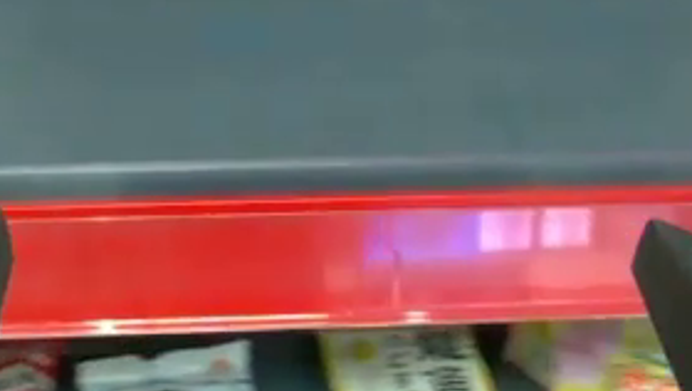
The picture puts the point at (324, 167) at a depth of 23 cm.
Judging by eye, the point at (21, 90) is 26 cm from the camera.
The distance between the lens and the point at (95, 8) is 30 cm.
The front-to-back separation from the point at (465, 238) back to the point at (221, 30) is 6 cm.
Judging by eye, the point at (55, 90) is 26 cm from the camera.
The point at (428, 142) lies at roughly 24 cm from the camera.
